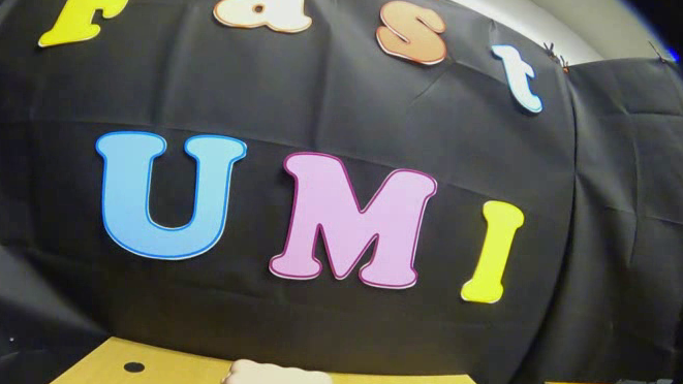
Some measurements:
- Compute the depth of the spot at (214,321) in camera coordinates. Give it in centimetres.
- 71.5 cm.
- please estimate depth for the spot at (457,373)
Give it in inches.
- 34.3 in from the camera.
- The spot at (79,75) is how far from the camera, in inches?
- I'd estimate 23.3 in.
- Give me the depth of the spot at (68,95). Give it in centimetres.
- Close to 58.8 cm.
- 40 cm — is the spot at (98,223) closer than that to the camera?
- no
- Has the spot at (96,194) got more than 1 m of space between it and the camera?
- no
